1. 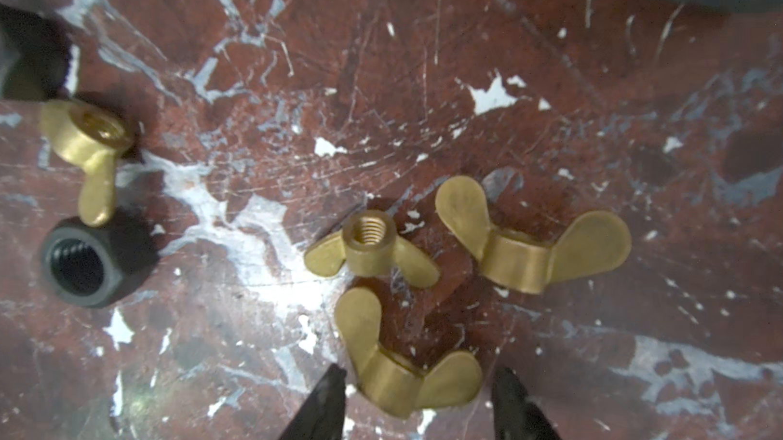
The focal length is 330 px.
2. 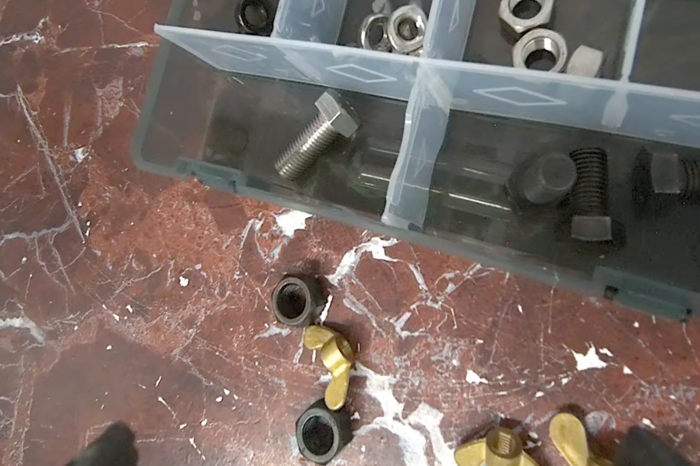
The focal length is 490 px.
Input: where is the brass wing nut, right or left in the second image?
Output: Right
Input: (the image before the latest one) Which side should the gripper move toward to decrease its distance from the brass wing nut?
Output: Right
